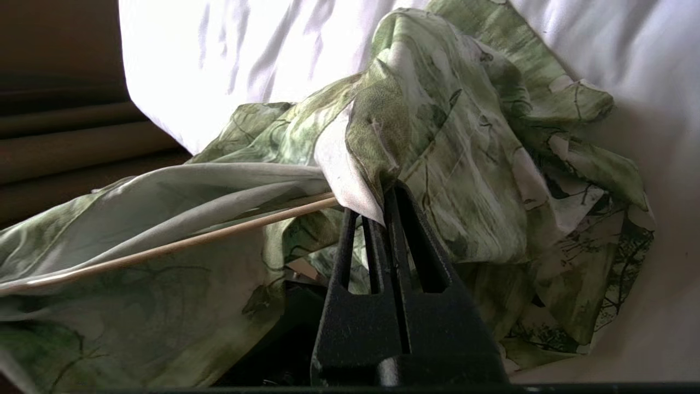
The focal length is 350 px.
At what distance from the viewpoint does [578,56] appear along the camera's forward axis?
0.830 ft

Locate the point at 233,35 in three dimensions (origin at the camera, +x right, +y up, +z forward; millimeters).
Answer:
(-152, 210, 450)

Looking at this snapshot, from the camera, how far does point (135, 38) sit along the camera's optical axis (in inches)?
22.27

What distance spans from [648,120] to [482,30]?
137mm

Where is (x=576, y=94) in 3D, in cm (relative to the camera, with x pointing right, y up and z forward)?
(16.3, 7.5, 25.2)

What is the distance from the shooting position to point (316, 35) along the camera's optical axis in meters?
0.381

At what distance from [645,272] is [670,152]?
0.307 ft

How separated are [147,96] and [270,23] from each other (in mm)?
325

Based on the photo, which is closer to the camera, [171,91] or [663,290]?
[663,290]

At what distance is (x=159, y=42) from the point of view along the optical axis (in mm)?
535

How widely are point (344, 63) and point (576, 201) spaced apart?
0.252 m

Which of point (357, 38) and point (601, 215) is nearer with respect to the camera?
point (601, 215)

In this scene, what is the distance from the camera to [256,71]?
1.467 ft

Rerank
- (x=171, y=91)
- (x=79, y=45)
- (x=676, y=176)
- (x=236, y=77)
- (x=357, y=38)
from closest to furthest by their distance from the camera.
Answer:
(x=676, y=176) < (x=357, y=38) < (x=236, y=77) < (x=171, y=91) < (x=79, y=45)

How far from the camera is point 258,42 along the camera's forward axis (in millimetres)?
430

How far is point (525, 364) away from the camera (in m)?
0.331

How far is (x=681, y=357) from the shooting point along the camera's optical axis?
27.1 cm
